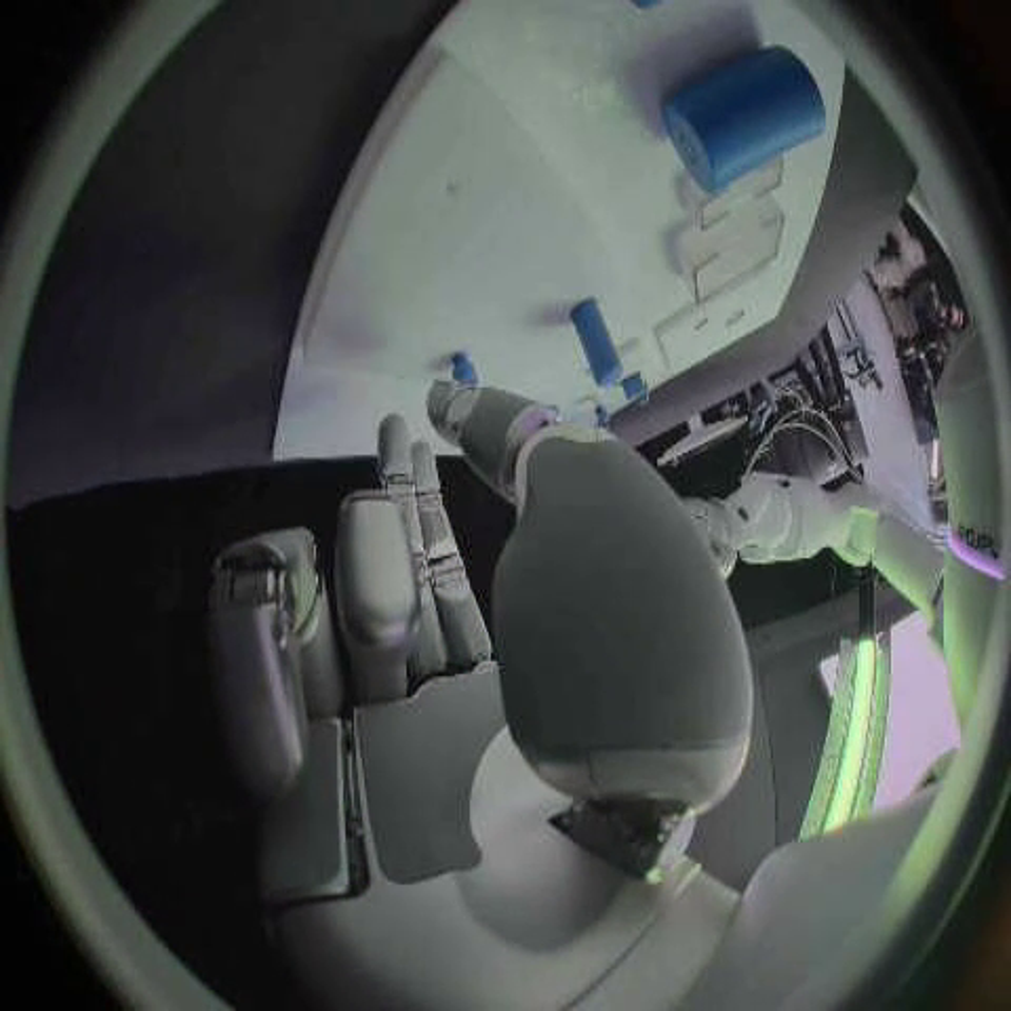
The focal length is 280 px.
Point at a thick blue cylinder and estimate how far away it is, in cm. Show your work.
Position in the image: (588, 316)
Opposite edges: (581, 304), (613, 384)
Span in pixels = √((613 - 581)² + (384 - 304)²) = 86 px
Physical span ≈ 4.1 cm
Distance = focal length × physical span / span in pixels = 280 × 4.1 / 86 = 13.3 cm
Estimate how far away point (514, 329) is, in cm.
16.0
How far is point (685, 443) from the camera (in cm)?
141.7
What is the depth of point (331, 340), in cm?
10.9
